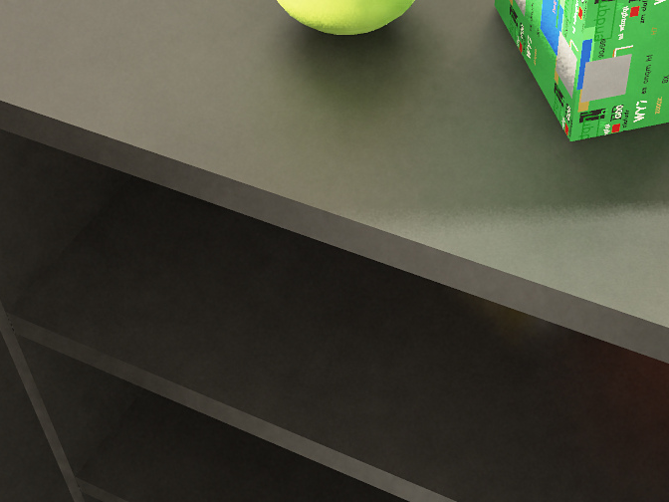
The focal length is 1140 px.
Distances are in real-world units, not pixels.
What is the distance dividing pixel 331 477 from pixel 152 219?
20.0 cm

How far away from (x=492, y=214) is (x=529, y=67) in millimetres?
86

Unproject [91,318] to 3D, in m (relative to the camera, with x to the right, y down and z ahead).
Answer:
(-0.128, 0.035, 0.605)

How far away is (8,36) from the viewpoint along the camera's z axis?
0.50 meters

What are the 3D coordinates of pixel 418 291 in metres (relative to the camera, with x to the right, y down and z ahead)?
(0.044, 0.021, 0.604)

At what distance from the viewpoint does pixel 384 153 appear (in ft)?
1.44

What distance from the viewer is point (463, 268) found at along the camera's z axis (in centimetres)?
40.3

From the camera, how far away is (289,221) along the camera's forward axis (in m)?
0.43

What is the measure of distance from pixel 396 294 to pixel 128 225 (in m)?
0.16

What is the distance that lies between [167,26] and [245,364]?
0.17 m

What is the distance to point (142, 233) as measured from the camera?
2.116 feet

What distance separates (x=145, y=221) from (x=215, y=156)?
219 millimetres

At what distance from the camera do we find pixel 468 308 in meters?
0.59

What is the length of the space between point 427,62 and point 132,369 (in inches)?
8.90

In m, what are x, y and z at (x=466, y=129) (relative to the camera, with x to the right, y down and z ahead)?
(0.051, -0.047, 0.444)

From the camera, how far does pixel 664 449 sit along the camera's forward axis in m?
0.53

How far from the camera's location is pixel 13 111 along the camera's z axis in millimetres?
474

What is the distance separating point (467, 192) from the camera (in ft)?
1.38
